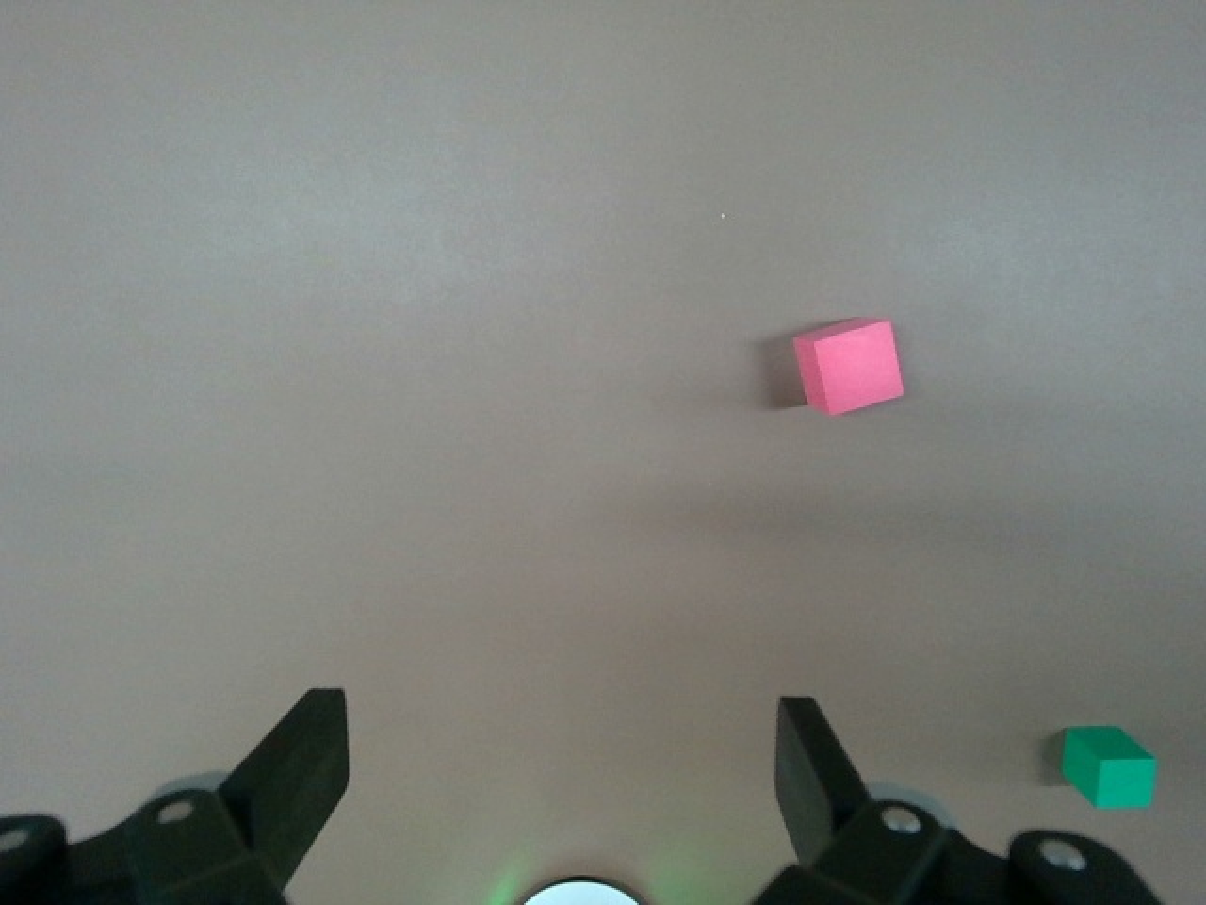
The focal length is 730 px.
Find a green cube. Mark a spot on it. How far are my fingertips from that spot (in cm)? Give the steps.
Where the fingertips would meet: pixel (563, 736), depth: about 16.4 cm
Green cube: pixel (1107, 764), depth: about 64.2 cm
Forward = object depth - fingertip depth = 64.2 - 16.4 = 47.8 cm
Right of the fingertips: about 45.2 cm
Down from the fingertips: about 20.7 cm
Straight-line distance = sqrt(forward^2 + right^2 + down^2) = sqrt(47.8^2 + 45.2^2 + 20.7^2) = 69.0 cm
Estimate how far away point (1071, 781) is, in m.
0.683
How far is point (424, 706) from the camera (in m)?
0.678
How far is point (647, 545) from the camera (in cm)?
64.5
